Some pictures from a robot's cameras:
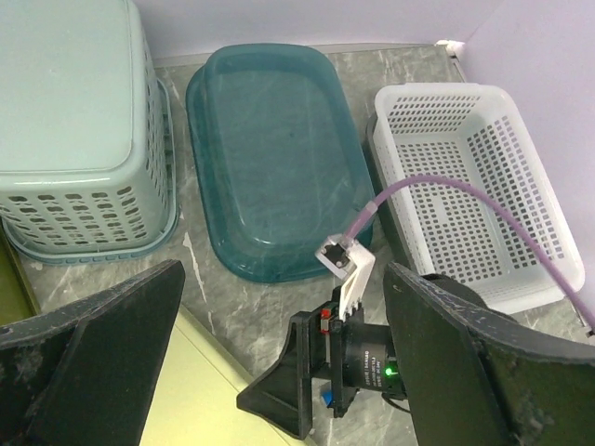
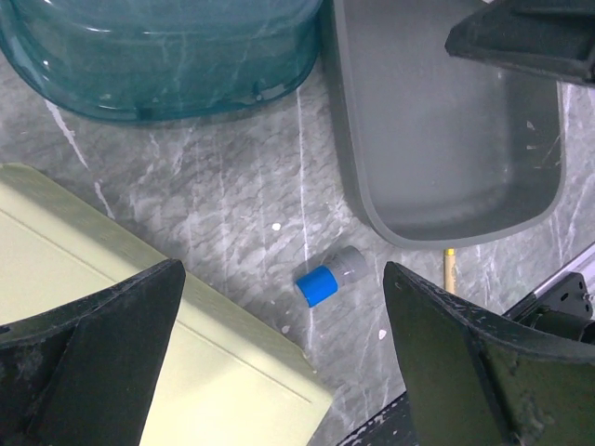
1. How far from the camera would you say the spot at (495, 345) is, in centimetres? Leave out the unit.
7.3
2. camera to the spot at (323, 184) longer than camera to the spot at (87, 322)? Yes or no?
yes
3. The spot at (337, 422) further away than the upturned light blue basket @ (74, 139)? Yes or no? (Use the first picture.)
yes
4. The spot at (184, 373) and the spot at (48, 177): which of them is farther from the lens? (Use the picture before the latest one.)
spot at (184, 373)
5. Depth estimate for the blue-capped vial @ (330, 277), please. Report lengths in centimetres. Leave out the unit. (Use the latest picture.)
32.2
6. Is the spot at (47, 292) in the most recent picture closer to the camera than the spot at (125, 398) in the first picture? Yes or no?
no
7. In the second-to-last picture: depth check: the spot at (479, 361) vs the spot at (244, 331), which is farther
spot at (244, 331)
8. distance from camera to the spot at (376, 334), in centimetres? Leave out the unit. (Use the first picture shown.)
31.0
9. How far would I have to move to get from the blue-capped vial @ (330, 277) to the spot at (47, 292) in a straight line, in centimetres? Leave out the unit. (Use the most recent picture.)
20.8
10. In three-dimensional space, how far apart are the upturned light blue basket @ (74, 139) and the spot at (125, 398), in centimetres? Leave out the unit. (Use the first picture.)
30.3
